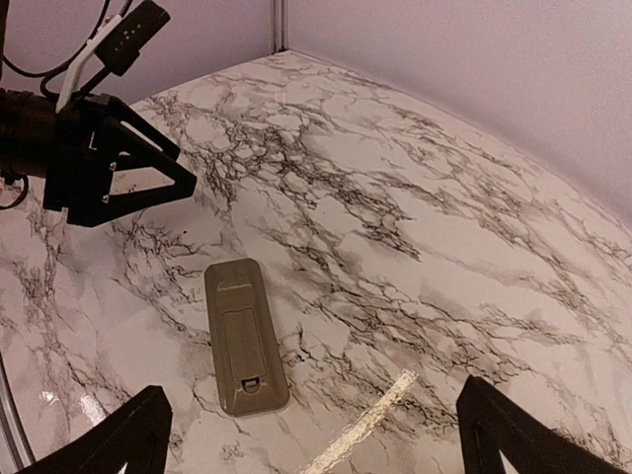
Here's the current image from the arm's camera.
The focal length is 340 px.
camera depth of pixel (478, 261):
320 millimeters
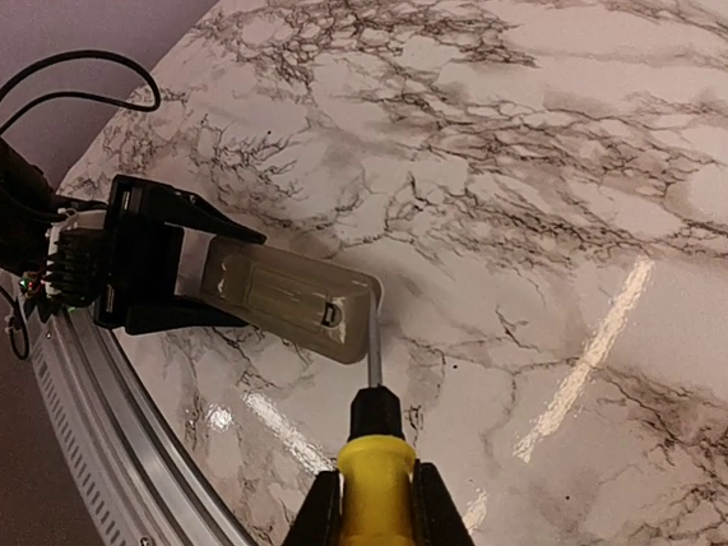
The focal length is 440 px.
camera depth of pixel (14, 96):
489 millimeters
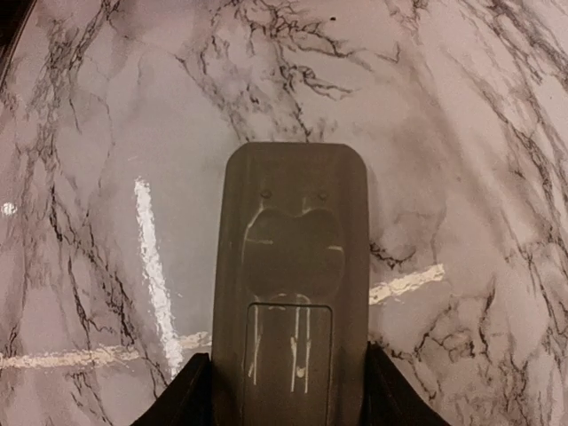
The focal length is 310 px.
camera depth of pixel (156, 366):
100 millimeters
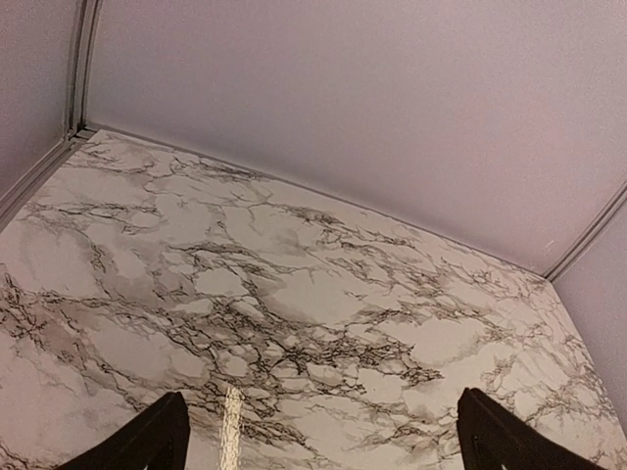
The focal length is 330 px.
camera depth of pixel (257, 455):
230 millimeters
